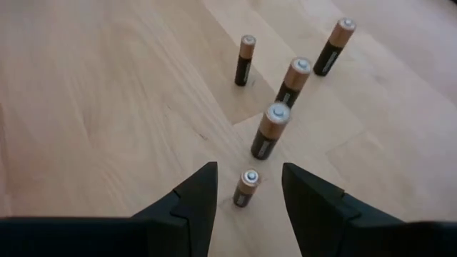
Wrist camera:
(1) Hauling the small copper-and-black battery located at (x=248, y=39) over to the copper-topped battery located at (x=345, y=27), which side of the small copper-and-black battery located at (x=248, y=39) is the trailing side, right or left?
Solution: left
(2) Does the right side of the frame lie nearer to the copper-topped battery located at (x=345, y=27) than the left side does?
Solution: yes
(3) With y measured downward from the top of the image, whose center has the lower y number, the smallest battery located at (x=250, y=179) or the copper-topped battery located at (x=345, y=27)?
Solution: the copper-topped battery
